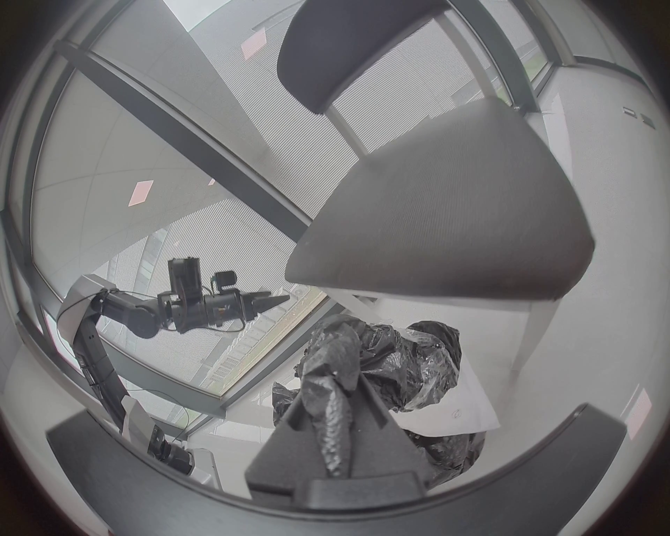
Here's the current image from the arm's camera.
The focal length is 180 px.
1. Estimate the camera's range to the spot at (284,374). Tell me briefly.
From the lens, the spot at (284,374) is about 0.817m away.
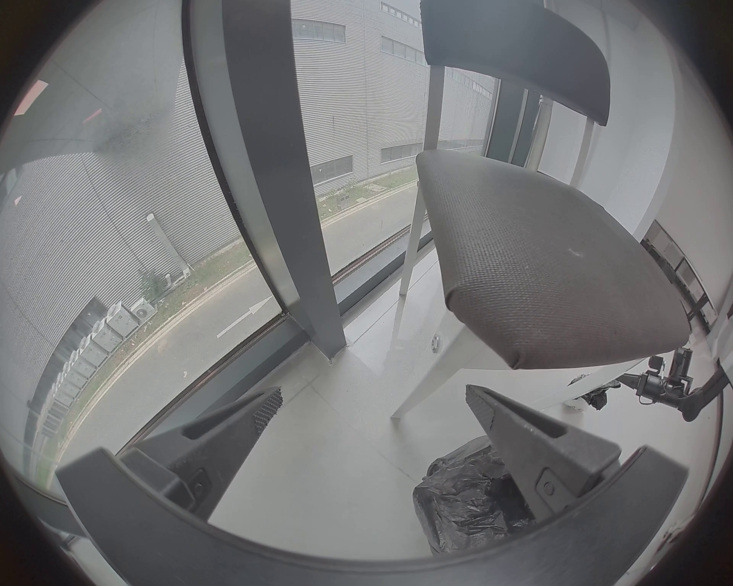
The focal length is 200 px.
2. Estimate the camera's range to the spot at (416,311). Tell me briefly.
From the lens, the spot at (416,311) is about 0.601m away.
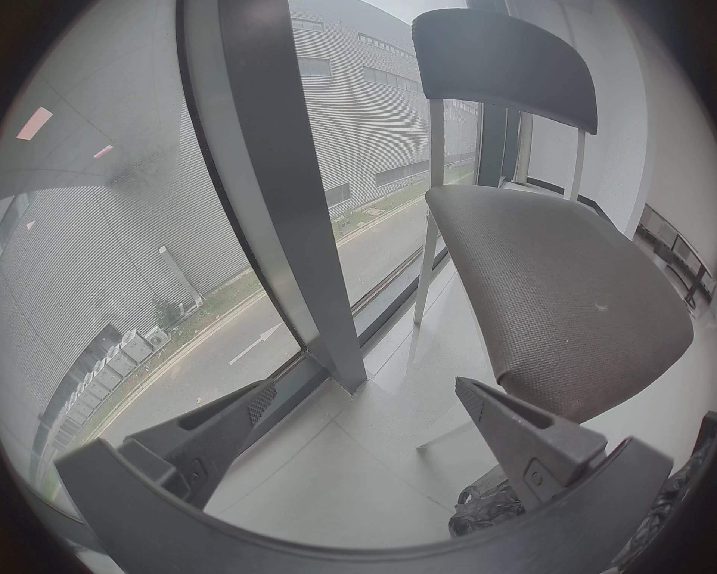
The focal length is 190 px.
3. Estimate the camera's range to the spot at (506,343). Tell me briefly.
From the lens, the spot at (506,343) is about 0.090m away.
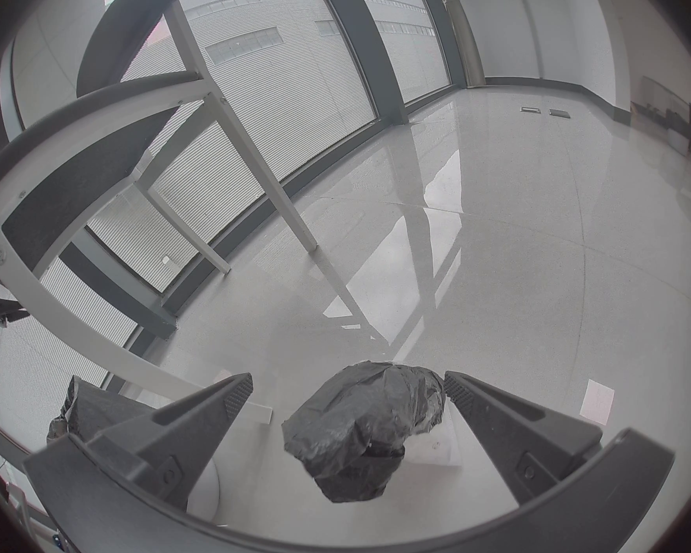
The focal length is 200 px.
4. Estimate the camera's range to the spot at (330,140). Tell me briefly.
From the lens, the spot at (330,140) is about 0.896m away.
